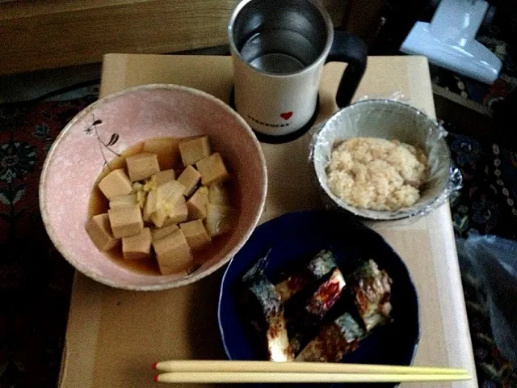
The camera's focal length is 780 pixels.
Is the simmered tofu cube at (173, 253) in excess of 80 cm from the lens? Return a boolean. false
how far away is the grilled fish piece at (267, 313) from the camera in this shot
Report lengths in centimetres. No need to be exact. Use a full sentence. In camera coordinates, the grilled fish piece at (267, 313) has a depth of 57 cm.
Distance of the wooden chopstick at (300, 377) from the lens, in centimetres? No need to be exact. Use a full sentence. The wooden chopstick at (300, 377) has a depth from the camera of 54 cm.
